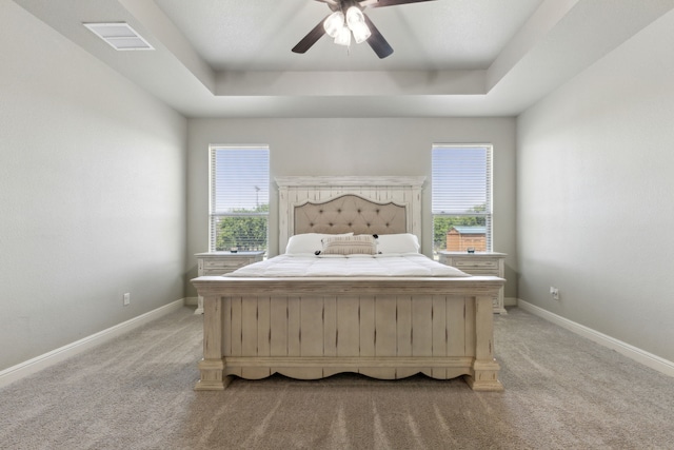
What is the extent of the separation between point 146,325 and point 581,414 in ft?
12.5

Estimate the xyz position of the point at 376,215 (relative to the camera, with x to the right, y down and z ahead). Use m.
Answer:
(0.53, -0.13, 4.51)

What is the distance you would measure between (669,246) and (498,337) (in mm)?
1452

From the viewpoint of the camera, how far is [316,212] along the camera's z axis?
452 centimetres

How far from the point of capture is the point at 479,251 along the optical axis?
184 inches

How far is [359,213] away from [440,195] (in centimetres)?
119

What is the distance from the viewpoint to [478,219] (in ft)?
15.5

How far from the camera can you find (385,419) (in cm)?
177

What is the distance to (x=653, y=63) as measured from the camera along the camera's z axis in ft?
8.25

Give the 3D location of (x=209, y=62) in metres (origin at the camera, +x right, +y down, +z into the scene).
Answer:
(-1.38, -1.75, 3.66)

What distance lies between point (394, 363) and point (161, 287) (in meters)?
3.13

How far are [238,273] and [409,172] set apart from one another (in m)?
3.05

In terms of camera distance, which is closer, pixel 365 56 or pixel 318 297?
pixel 318 297

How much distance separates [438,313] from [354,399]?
29.2 inches

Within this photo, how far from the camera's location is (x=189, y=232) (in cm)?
471

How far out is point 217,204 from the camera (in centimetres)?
479

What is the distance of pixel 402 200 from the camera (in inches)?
179

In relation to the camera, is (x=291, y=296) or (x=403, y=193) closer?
(x=291, y=296)

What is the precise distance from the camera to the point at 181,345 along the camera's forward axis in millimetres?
2973

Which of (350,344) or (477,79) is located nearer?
(350,344)

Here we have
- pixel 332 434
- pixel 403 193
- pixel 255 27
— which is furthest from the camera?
pixel 403 193

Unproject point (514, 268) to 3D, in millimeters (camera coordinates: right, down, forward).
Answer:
(2410, 586, 4598)

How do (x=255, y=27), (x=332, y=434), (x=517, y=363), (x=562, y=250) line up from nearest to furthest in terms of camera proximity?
(x=332, y=434) → (x=517, y=363) → (x=255, y=27) → (x=562, y=250)
